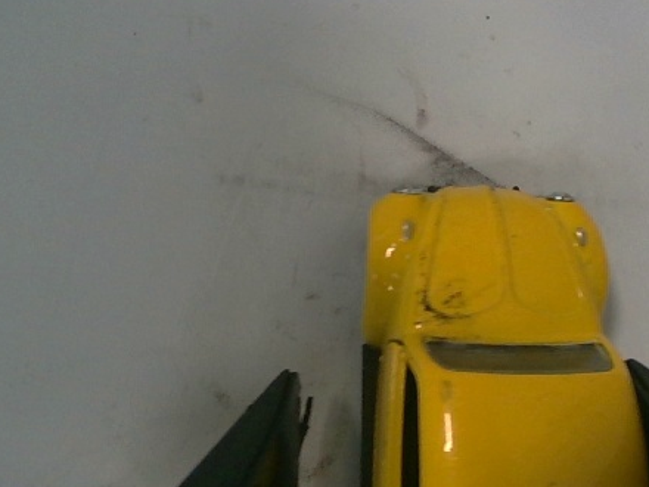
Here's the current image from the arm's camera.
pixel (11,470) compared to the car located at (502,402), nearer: The car located at (502,402)
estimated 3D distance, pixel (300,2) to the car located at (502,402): 11.3 cm
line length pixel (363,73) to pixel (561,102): 5.0 cm
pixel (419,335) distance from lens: 9.3 cm
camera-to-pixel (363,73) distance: 14.3 cm
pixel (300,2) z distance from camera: 14.9 cm
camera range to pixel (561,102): 14.2 cm
